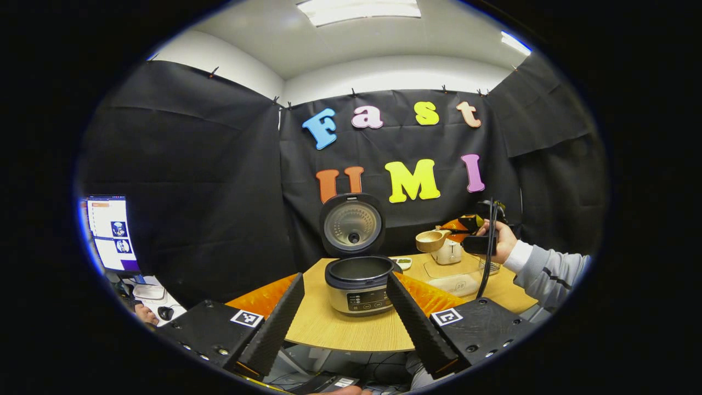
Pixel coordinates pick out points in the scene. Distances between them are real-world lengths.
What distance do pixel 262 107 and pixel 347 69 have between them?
127.0 cm

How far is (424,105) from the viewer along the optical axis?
3.414 ft

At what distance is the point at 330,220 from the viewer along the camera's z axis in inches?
21.80

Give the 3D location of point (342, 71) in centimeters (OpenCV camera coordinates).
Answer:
(-10.3, -171.1, 151.1)

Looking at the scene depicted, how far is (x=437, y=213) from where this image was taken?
1.021m

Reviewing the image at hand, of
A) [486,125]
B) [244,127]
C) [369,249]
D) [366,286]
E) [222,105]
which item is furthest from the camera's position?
[486,125]

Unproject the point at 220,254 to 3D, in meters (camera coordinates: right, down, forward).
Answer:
(-0.673, 0.315, 0.669)

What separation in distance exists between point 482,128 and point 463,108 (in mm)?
235

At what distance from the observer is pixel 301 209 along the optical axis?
3.653ft

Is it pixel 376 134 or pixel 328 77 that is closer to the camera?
pixel 376 134

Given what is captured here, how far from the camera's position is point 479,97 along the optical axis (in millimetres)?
930

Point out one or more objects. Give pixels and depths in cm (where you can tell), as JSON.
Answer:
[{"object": "rice cooker", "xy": [359, 285], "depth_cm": 39.1}, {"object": "wooden table", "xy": [351, 332], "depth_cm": 32.6}, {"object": "monitor", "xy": [110, 233]}, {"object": "wooden spoon", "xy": [430, 240], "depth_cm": 43.8}, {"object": "container", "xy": [455, 279], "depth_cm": 46.3}]

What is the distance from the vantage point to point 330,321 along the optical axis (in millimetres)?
380

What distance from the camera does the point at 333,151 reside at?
114.2 cm

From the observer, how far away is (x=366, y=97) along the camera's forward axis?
1106 mm

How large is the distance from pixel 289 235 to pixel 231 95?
1.143m

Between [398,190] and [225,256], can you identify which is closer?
[225,256]

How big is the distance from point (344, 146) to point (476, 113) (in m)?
1.115
